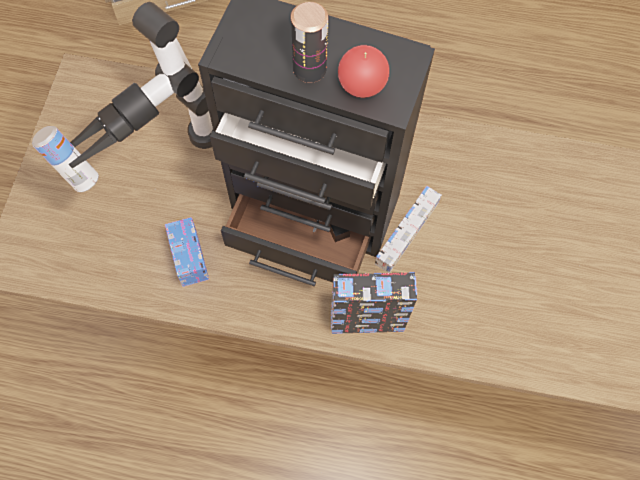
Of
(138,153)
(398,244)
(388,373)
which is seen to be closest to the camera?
(398,244)

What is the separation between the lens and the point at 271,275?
5.402 feet

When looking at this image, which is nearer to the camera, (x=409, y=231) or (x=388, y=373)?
(x=409, y=231)

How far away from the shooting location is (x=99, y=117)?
1431 mm

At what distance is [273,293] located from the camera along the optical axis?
5.351 feet

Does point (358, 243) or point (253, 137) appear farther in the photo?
point (358, 243)

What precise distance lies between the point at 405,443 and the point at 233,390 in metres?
0.56

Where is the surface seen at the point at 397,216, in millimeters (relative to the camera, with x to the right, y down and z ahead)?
(175, -53, 1704)

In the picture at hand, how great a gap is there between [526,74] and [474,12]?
33.7 centimetres

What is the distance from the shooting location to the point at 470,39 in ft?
9.57

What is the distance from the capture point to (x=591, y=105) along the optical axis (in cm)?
280.6

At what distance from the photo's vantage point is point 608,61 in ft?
9.46

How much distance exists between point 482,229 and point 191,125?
706mm

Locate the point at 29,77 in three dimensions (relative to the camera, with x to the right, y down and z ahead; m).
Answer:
(-1.087, -0.608, 2.830)

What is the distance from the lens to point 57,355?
2.42m

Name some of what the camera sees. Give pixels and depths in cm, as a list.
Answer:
- can [63,157]: 138.9 cm

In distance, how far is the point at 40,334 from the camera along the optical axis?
245.1cm

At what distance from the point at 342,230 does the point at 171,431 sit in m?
1.06
